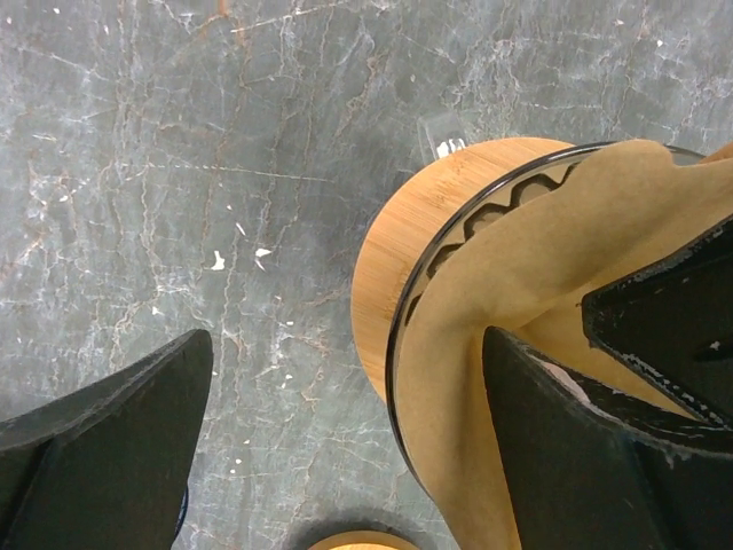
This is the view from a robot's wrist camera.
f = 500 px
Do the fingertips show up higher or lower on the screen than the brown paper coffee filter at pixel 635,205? Lower.
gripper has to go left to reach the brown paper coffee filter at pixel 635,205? No.
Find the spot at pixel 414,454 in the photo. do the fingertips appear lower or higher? Higher.
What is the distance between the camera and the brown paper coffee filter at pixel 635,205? 0.093 meters.
